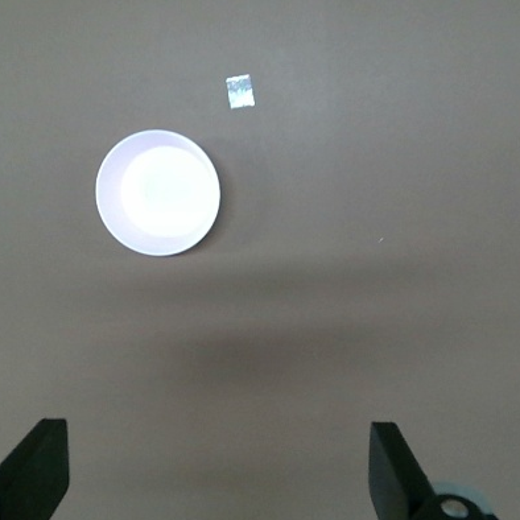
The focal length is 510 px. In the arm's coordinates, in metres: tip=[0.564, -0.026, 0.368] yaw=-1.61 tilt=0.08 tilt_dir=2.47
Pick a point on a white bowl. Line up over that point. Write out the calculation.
White bowl: pixel (157, 178)
Going straight down, the gripper lands at: (260, 243)
Gap right in the picture ≈ -0.104 m
Gap up in the picture ≈ 0.068 m
Picture right, in the arm's axes = (cos(yaw), sin(yaw)) = (cos(-1.61), sin(-1.61)) = (-0.039, -0.999)
Picture up, in the arm's axes = (-sin(yaw), cos(yaw)) = (0.999, -0.039)
Move = gap right · picture right + gap up · picture up = -0.104 · (-0.039, -0.999) + 0.068 · (0.999, -0.039) = (0.072, 0.101) m
New position = tip + move = (0.564, -0.026) + (0.072, 0.101) = (0.636, 0.075) m
Distance to move = √(0.072² + 0.101²) = 0.124 m
Lined up to begin with (within 0.02 m)? 0.124 ≥ 0.02, so no
